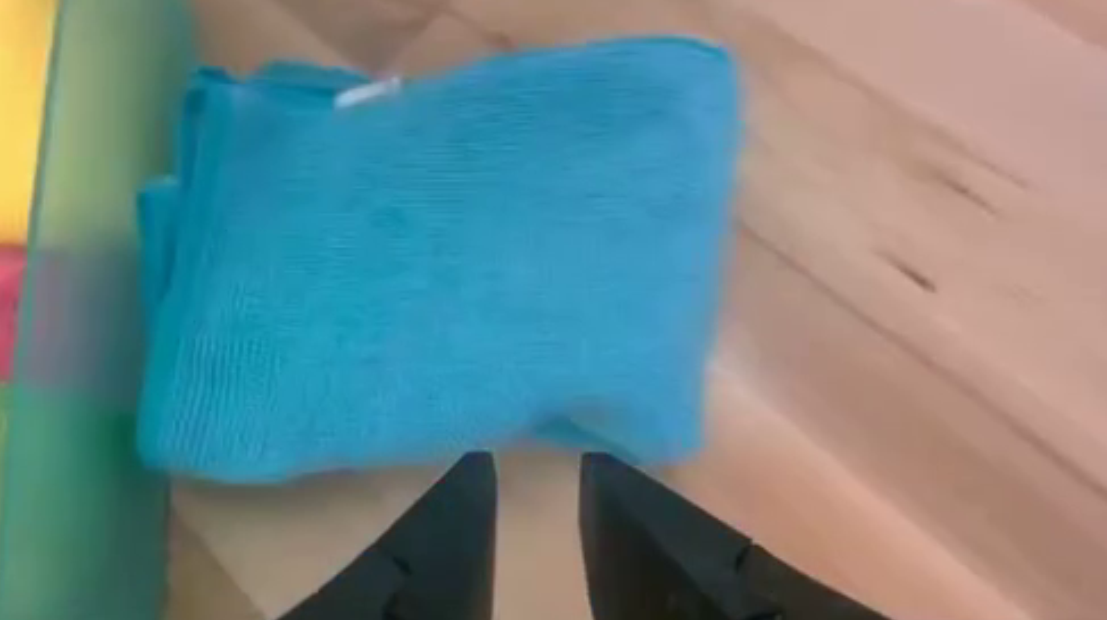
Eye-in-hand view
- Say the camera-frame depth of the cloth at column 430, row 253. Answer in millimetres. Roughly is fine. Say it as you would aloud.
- one hundred sixty-eight millimetres
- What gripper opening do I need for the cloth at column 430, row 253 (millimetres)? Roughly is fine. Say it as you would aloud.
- ninety-two millimetres
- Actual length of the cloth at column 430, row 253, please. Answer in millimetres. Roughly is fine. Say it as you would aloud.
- one hundred thirty-nine millimetres
